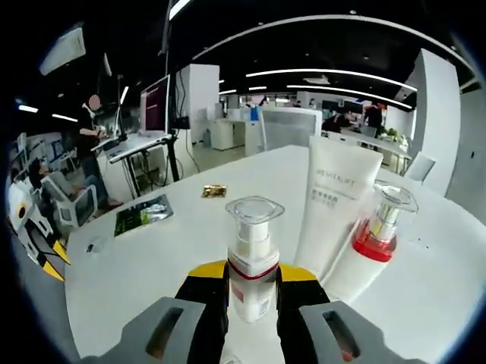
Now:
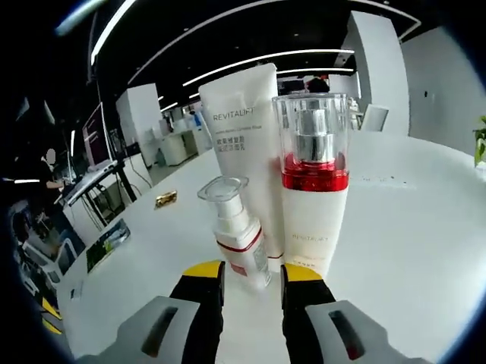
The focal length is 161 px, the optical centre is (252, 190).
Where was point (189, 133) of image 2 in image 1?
[241, 124]
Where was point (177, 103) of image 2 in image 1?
[235, 90]
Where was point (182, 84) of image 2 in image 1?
[245, 75]
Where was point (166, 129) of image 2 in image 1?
[220, 113]
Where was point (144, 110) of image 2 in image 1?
[203, 88]
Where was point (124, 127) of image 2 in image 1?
[179, 98]
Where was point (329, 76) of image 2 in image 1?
[388, 107]
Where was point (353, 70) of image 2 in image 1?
[411, 108]
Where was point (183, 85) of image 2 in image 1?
[246, 75]
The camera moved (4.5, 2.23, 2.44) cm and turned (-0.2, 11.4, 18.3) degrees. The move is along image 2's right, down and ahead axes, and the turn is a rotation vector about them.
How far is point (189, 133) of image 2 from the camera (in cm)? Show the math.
Match in image 1: (241, 124)
Lens distortion: too large to triangulate
Estimated depth ~ 328.0 cm
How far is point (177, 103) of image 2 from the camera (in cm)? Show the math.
Match in image 1: (235, 90)
Lens distortion: too large to triangulate
Estimated depth ~ 430.2 cm
